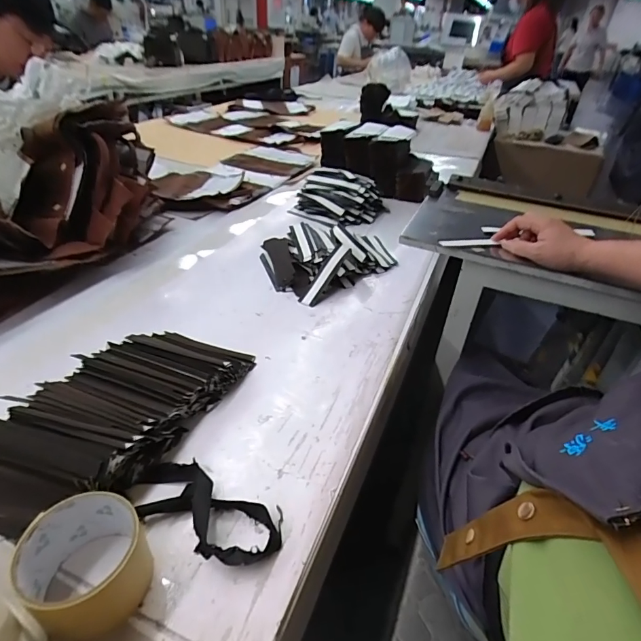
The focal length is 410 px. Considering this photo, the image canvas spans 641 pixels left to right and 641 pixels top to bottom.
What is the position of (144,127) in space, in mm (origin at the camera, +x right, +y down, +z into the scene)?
(-631, -689, 1476)

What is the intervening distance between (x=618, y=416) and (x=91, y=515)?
39.9cm

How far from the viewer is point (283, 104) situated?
1.897 m

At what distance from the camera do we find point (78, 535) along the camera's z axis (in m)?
0.350

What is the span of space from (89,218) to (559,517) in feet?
2.494

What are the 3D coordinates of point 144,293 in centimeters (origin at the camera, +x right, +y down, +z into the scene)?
(-29.1, -4.4, 68.4)

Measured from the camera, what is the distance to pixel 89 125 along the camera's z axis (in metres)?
0.676

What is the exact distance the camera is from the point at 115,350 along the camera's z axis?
1.670 feet

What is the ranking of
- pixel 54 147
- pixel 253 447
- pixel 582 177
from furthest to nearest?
1. pixel 582 177
2. pixel 54 147
3. pixel 253 447

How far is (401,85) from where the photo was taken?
2127 mm

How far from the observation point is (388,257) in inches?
31.58

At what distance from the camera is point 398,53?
2.076 metres

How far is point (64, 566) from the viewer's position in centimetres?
34.5

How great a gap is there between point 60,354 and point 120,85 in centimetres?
245.2

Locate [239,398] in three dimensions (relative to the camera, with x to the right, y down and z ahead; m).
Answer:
(-0.100, 0.097, 0.509)

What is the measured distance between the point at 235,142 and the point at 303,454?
135.7cm

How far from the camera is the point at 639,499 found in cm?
16.9

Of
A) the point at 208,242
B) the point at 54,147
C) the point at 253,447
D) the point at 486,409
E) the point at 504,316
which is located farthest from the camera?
the point at 504,316

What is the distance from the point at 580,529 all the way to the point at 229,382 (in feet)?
1.311

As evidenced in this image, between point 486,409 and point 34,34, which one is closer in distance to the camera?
point 486,409

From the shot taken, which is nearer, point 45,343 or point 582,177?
point 45,343

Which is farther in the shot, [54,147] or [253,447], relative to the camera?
[54,147]

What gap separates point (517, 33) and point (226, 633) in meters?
2.346
